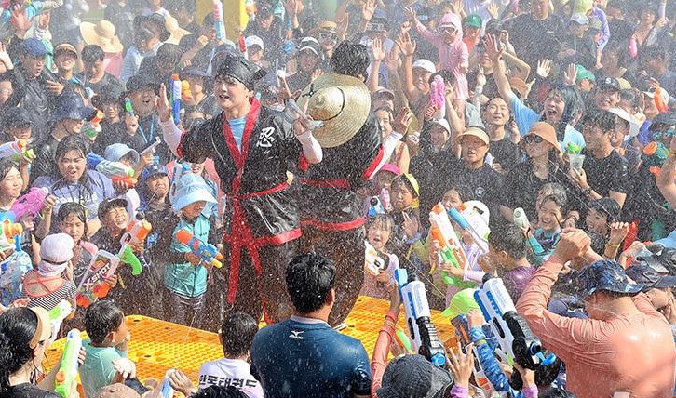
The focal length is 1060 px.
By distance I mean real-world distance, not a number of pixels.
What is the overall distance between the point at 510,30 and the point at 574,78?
163cm

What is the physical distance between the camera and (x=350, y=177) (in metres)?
5.13

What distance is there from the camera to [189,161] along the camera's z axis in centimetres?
526

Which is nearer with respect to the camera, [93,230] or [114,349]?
[114,349]

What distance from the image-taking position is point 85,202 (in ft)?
19.4

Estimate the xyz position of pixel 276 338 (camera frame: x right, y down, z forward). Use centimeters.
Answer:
(-20, 44, 335)

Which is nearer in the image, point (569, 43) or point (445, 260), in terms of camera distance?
point (445, 260)

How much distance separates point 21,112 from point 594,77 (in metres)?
4.92

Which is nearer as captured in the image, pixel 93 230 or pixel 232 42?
pixel 93 230

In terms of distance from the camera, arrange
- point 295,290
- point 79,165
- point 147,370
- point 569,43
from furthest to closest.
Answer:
point 569,43 → point 79,165 → point 147,370 → point 295,290

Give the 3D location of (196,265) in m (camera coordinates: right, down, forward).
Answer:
(-0.73, 0.34, 5.46)

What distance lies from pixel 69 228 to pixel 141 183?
2.52 ft

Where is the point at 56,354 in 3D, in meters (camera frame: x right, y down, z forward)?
(-1.36, 0.76, 5.09)

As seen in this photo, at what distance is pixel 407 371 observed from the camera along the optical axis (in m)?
3.14

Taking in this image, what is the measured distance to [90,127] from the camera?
6.82 m

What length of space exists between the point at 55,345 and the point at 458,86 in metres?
4.14

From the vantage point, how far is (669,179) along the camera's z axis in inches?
242

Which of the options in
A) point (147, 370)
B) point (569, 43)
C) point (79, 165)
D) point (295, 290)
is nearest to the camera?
point (295, 290)

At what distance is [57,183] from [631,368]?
3.62 m

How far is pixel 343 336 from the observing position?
3.37m

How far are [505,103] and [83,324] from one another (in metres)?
3.15

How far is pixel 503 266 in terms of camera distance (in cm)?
534

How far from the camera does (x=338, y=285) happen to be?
206 inches
